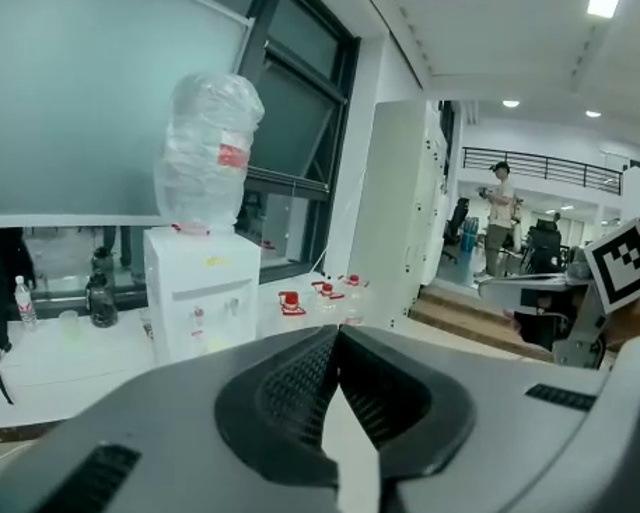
Depth estimate for the upturned bottle at (207, 154), please. Use inches. Roughly is fine. Reply in plain English.
It's 19 inches away.
At what distance from the camera does point (467, 362) appear, in inches? Roughly is fine. Reply in plain English.
Point (467, 362) sits about 3 inches away.
Determine whether point (437, 67) or point (242, 360) is closer to the camera. Reply in plain English.
Point (242, 360) sits closer.
What's the distance from my viewpoint to point (202, 286), in inches? Roughly is fine. Reply in plain English.
Point (202, 286) sits about 21 inches away.
What's the range from the camera to point (192, 240), in inches? Roughly is fine. Reply in plain English.
Close to 22 inches.
Is point (496, 58) out past 30 inches from the camera? Reply YES or NO.
YES
How far are point (437, 67) and the upturned bottle at (207, 154) from each other, in inches? Roughly is fine. Reply in plain English.
My estimate is 115 inches.
